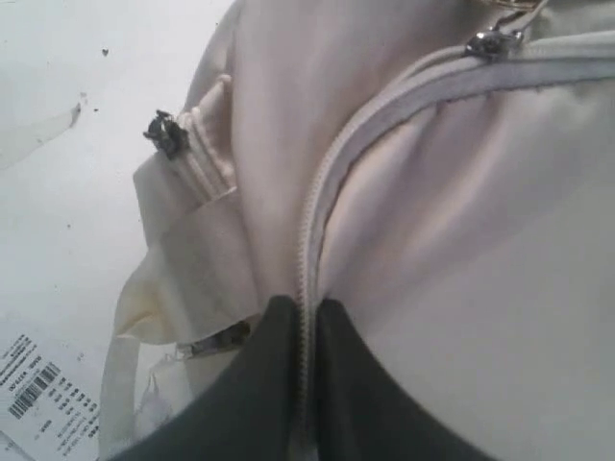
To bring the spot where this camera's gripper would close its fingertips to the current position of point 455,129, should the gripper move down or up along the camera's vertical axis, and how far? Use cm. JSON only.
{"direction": "up", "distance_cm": 6.1}

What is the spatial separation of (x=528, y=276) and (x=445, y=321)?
0.123 ft

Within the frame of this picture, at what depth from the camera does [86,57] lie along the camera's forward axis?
313 mm

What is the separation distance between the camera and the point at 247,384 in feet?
0.255

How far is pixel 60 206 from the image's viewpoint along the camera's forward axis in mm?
284

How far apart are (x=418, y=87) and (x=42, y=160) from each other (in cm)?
24.0

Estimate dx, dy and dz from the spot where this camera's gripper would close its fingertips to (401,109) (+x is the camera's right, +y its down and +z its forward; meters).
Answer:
(0.032, -0.065, 0.036)

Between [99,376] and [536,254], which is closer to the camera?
[536,254]

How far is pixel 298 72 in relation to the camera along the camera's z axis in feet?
0.495

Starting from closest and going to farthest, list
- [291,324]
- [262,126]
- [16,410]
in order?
[291,324] < [262,126] < [16,410]

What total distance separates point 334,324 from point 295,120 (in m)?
0.071

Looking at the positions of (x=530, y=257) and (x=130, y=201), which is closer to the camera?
(x=530, y=257)

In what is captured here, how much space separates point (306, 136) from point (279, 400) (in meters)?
0.090

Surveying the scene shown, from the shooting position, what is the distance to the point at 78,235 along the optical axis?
28.0 centimetres

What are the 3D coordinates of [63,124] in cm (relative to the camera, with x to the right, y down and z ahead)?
(-15.2, -5.3, 29.9)

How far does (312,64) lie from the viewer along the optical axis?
152mm

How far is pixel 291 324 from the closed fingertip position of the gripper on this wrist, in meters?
0.021

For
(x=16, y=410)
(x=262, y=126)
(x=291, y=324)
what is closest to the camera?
(x=291, y=324)

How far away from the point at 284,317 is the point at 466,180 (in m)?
0.099

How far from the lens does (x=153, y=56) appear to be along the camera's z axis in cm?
31.8

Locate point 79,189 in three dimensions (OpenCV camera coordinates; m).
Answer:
(-0.137, -0.012, 0.288)

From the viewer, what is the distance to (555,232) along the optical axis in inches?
7.07

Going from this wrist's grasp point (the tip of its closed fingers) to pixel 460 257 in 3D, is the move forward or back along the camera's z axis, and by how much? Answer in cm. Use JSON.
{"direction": "forward", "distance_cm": 5.1}

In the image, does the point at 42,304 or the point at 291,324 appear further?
the point at 42,304

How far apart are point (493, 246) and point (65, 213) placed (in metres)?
0.238

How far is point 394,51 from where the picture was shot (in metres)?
0.162

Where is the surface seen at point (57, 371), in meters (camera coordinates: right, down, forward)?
(-0.135, 0.087, 0.259)
